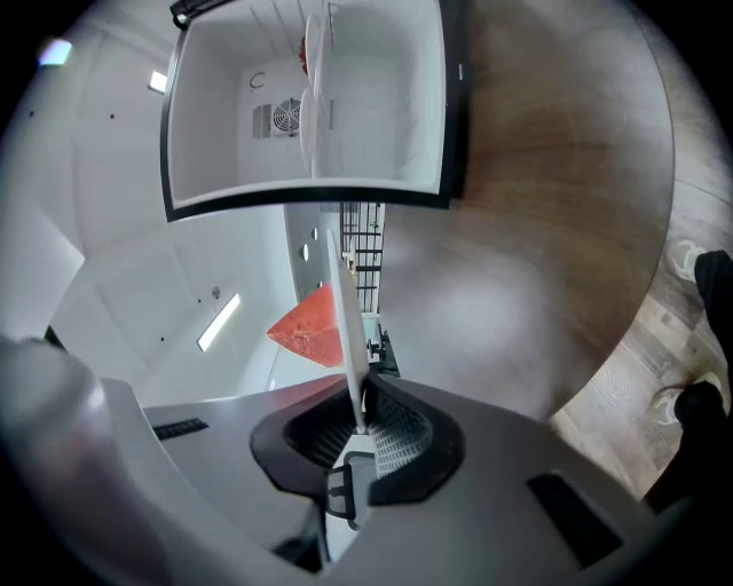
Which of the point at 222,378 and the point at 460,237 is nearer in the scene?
the point at 460,237

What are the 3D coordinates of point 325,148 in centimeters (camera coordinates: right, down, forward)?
(-9.6, -33.6, 33.6)

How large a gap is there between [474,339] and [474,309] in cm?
4.2

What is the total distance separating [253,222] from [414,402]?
400.5 cm

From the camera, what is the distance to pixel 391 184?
0.215 m

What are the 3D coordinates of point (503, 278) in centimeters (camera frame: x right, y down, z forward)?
(15.6, -1.3, 16.8)

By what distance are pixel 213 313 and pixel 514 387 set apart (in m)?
4.110

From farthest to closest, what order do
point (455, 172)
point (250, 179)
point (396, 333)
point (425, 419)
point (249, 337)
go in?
1. point (249, 337)
2. point (396, 333)
3. point (250, 179)
4. point (455, 172)
5. point (425, 419)

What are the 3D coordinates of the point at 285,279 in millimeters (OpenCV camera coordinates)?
(-1856, -239, 3770)

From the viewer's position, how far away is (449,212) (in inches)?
10.60

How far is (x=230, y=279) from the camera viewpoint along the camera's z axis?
3246mm

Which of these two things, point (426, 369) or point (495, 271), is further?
point (426, 369)

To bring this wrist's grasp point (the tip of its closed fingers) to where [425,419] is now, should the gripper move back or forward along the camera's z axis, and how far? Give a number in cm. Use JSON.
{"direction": "back", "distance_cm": 4.7}

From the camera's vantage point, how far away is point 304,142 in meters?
0.202

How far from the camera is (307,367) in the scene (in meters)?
2.989

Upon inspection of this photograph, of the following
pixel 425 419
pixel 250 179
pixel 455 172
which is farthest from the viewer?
pixel 250 179

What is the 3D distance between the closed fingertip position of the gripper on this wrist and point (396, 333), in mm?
540

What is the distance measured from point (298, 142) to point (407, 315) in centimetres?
54.4

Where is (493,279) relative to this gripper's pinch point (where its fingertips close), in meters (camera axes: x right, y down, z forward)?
(0.162, -0.066, 0.078)

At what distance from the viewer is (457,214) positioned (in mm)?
248

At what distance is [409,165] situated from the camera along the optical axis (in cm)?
29.6

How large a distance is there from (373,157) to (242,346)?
4153 millimetres

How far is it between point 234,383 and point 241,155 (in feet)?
11.954

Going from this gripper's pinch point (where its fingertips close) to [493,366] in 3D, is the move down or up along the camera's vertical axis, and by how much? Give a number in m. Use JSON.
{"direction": "down", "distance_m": 0.043}

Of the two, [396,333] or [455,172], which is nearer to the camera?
[455,172]

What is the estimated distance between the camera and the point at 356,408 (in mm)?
90

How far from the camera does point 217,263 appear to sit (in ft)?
9.179
